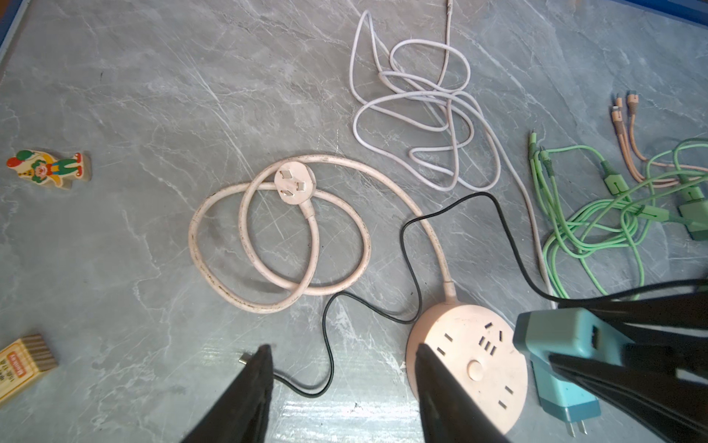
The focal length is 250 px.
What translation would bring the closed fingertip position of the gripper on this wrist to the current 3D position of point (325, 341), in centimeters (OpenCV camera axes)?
(-1.7, 5.4, 12.9)

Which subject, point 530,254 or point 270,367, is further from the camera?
point 530,254

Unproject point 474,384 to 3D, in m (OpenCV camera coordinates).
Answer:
(0.108, 0.131, 0.208)

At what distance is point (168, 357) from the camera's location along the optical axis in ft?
0.67

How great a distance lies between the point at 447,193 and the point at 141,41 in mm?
356

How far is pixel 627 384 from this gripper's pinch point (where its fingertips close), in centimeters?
13.5

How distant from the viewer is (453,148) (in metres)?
0.27

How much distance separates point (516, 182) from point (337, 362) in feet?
0.89

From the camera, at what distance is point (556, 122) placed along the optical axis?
12.60 inches

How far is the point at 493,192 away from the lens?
0.931 ft

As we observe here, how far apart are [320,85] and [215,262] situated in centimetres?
20.3

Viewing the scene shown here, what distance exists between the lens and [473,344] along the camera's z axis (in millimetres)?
214

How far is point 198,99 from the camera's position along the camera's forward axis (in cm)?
25.2

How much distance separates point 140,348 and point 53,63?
0.875 feet

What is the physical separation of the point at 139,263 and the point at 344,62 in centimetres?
28.1

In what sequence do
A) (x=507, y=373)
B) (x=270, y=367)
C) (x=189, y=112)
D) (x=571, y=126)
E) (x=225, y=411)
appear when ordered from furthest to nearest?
1. (x=571, y=126)
2. (x=189, y=112)
3. (x=507, y=373)
4. (x=270, y=367)
5. (x=225, y=411)

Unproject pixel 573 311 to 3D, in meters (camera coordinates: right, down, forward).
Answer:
(0.132, 0.051, 0.144)

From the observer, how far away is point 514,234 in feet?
0.91

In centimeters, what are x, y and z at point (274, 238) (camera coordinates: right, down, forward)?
(-6.7, 1.9, 23.5)

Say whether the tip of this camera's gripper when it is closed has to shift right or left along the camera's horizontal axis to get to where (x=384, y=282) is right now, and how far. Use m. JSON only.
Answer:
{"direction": "right", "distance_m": 0.039}

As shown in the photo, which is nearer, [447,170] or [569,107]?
[447,170]

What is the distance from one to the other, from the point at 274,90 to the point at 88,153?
0.18 meters

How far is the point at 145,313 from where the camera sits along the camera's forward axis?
0.682 ft

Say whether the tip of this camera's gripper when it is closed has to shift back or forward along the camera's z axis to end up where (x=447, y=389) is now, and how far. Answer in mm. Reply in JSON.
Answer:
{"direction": "back", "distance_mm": 24}

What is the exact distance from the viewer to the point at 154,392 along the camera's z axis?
0.20 m

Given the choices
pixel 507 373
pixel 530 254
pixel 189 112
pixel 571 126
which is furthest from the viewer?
pixel 571 126

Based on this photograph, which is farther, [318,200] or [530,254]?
[530,254]
